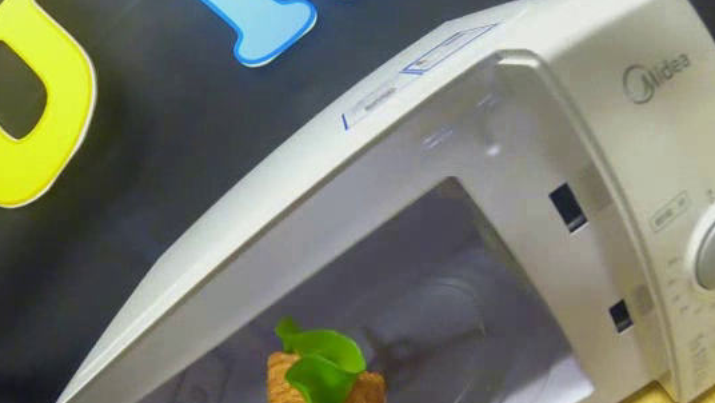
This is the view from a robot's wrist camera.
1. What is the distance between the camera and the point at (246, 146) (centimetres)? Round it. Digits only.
48
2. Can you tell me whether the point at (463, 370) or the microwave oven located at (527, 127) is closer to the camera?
microwave oven located at (527, 127)
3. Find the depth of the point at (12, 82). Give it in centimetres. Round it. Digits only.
43
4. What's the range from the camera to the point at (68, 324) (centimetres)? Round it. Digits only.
51
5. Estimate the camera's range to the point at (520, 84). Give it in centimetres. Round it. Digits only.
13
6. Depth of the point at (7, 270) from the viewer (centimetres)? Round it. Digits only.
48
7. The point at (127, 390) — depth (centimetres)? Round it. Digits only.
17
